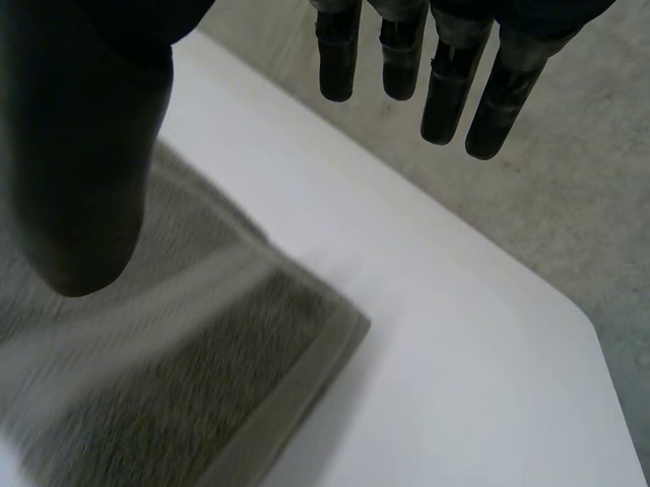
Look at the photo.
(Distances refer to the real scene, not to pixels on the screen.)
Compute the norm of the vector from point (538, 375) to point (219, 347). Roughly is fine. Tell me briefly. About 32 cm, straight-line.
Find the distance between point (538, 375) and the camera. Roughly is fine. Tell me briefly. Roughly 38 cm.
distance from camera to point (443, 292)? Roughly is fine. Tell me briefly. 41 cm.
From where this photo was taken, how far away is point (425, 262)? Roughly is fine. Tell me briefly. 45 cm or so.
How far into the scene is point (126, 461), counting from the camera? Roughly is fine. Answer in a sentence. I'd estimate 16 cm.
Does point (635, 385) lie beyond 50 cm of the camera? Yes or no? yes
